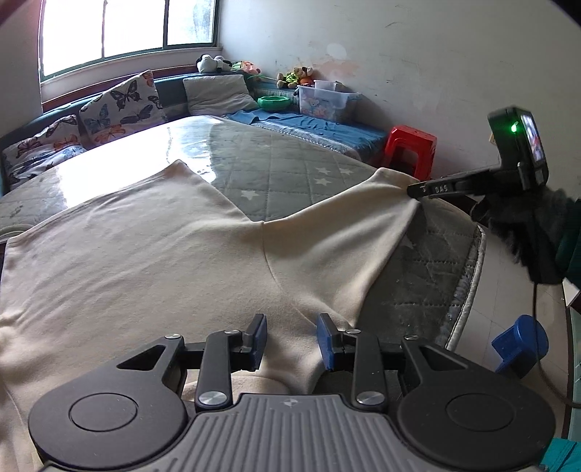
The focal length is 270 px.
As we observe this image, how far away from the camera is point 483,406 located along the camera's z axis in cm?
4.9

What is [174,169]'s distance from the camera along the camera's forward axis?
0.330 metres

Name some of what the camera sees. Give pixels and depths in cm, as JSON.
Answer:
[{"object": "grey quilted table", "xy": [290, 170], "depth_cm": 37.3}, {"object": "cream long-sleeved garment", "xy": [152, 254], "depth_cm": 21.4}]

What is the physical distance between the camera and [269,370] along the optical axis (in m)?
0.137

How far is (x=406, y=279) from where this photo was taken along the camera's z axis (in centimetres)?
22.4

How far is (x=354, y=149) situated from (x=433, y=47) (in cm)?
104.1

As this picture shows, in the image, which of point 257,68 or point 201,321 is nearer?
point 201,321

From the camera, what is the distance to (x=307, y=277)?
0.681 feet

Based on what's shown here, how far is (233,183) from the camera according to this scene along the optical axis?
1.090ft

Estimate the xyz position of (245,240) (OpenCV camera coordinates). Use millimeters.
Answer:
(-40, -12, 229)

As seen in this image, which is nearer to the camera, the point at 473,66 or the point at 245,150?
the point at 245,150

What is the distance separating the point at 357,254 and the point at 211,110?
214.0 cm

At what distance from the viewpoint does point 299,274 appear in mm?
209

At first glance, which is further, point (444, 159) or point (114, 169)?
point (444, 159)

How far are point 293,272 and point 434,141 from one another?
5.690ft

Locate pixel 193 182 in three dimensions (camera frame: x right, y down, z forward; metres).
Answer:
(-0.122, -0.091, 0.313)

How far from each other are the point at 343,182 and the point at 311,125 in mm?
1572

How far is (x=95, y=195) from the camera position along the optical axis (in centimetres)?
30.1
